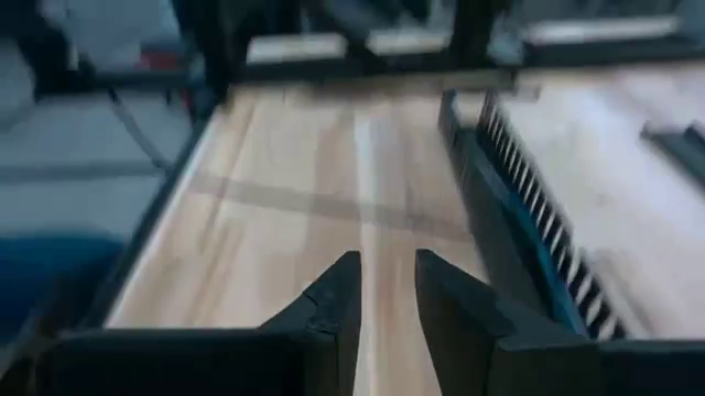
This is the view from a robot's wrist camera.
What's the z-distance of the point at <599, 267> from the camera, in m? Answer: approx. 0.265 m
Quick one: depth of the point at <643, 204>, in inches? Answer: approx. 12.3 in
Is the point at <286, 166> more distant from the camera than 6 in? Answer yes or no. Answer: yes
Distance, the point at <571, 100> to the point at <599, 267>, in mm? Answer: approx. 275 mm
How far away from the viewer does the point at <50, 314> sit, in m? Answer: approx. 0.240 m
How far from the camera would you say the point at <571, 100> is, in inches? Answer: approx. 17.8 in
